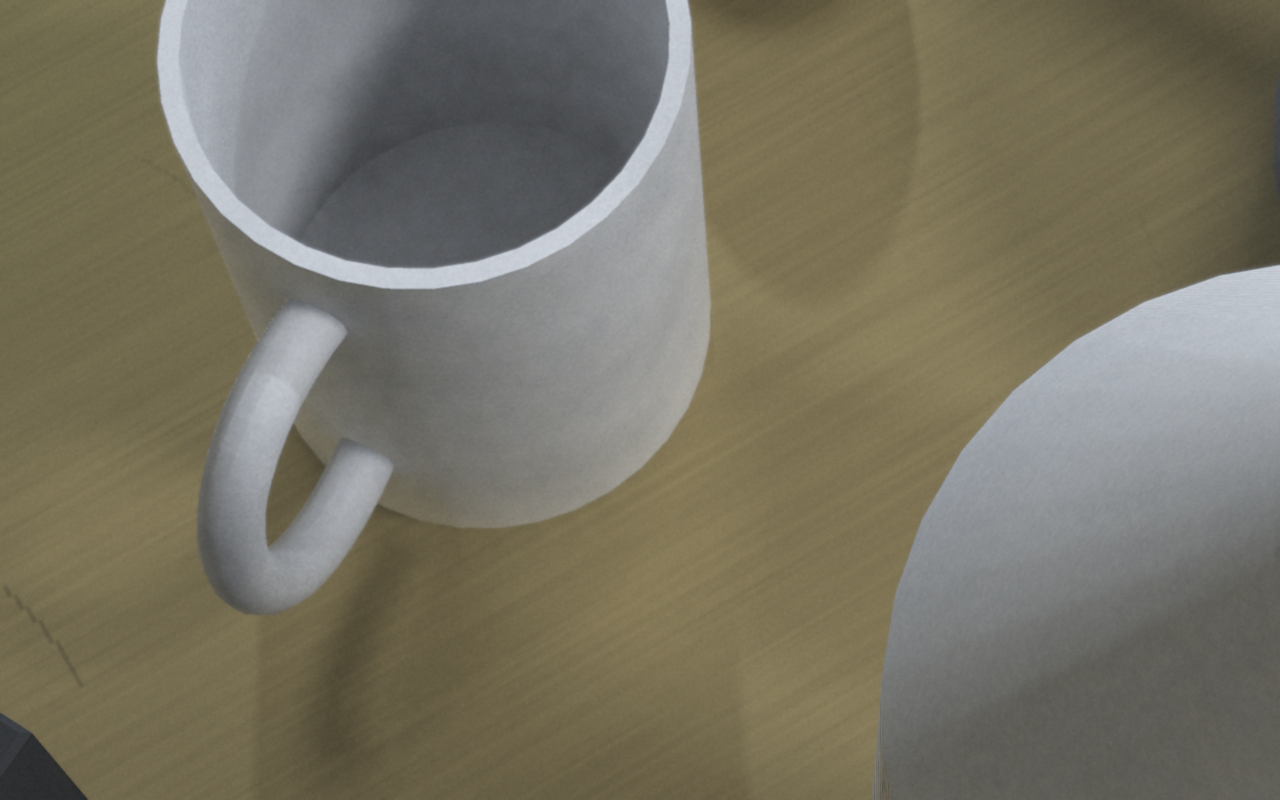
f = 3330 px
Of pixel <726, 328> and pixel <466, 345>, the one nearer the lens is pixel <466, 345>.
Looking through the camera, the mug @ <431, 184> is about 57.2 centimeters away.
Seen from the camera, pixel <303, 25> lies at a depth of 52.0 centimeters.
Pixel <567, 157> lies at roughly 57.2 centimeters from the camera.
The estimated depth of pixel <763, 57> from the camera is 58.2 centimeters.
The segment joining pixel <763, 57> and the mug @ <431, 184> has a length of 6.3 centimeters.
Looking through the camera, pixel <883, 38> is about 58.2 centimeters away.
